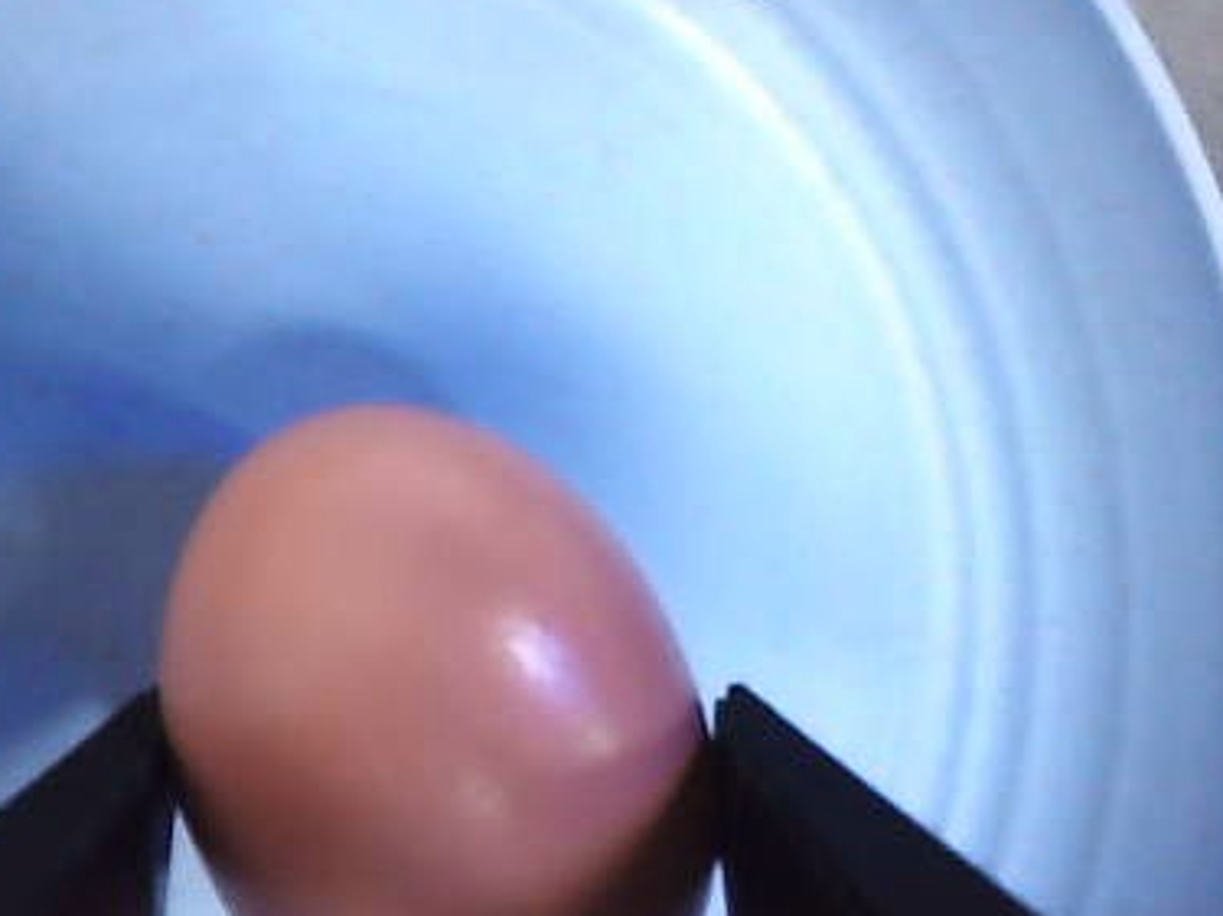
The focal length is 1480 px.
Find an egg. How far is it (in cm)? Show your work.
Pixel: (435, 725)
Edge pixels: (202, 854), (669, 636)
Apparent size = √((669 − 202)² + (854 − 636)²) = 515 px
Physical size ≈ 4.1 cm
Distance = focal length × physical size / apparent size = 1480 × 4.1 / 515 = 11.8 cm
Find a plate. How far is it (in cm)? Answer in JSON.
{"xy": [1, 50], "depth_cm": 13.9}
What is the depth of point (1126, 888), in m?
0.162
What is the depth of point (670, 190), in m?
0.166
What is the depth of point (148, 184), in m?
0.145
